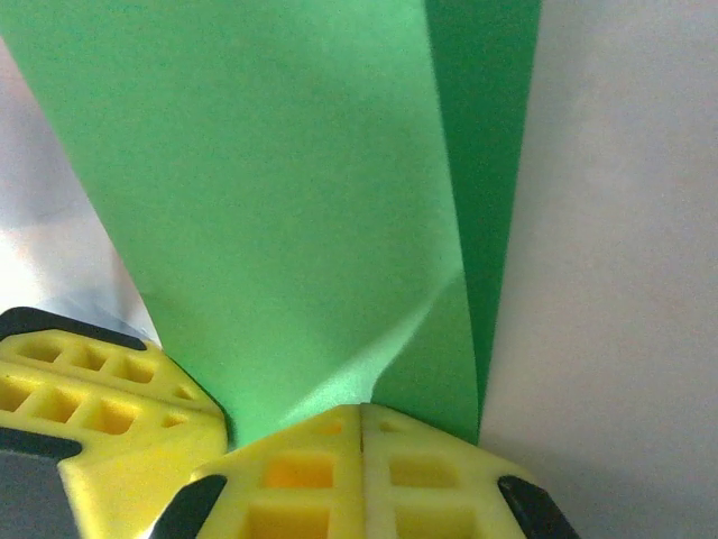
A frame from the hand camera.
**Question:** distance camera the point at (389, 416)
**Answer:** The depth is 84 mm.

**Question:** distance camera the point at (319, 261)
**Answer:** The depth is 77 mm.

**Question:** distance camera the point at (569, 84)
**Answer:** The depth is 55 mm.

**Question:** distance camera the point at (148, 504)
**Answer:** The depth is 109 mm.

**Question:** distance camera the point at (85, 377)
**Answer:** The depth is 116 mm.

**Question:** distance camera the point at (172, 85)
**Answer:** The depth is 77 mm.

